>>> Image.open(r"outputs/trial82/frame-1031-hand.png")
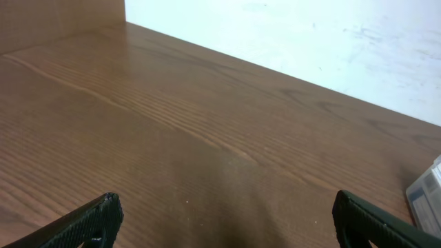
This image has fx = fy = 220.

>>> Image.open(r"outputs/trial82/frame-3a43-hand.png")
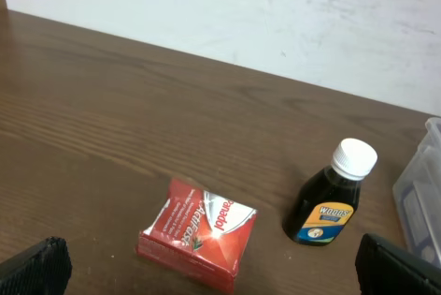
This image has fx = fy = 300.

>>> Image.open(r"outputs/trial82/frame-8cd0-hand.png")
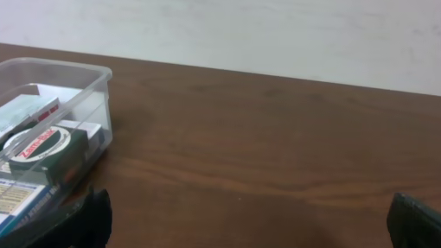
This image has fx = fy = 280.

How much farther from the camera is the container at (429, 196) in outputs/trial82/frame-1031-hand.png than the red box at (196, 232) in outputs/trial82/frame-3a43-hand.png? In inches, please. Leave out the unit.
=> 1.5
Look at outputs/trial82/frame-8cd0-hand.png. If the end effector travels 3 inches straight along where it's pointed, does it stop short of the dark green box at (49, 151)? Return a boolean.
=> True
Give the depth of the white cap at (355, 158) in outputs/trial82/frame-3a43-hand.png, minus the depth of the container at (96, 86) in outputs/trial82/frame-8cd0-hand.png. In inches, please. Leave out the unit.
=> -3.6
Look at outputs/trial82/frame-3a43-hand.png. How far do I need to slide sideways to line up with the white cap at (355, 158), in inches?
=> right: 4.6
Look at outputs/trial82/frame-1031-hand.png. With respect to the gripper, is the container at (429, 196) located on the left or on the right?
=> right
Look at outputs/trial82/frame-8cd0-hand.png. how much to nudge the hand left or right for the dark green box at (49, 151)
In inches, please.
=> left: 7.8
